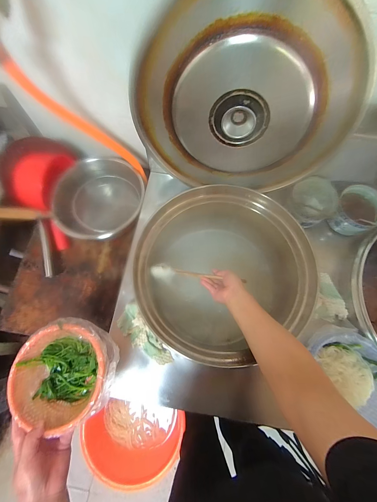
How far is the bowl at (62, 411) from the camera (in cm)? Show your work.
Endpoints: (58, 319), (58, 437)
Real span ≈ 23.3 cm
Apparent span = 437 - 319 = 118 px
Focal length ≈ 240 px
Distance from the camera = focal length · real span / apparent span = 240 · 23.3 / 118 = 47.4 cm
